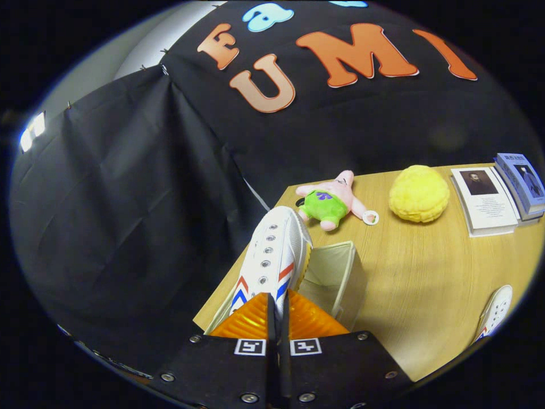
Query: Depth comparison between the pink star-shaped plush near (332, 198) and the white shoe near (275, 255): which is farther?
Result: The pink star-shaped plush
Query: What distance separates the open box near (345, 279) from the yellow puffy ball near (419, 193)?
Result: Roughly 29.9 cm
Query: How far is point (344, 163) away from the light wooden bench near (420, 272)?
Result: Roughly 64.0 cm
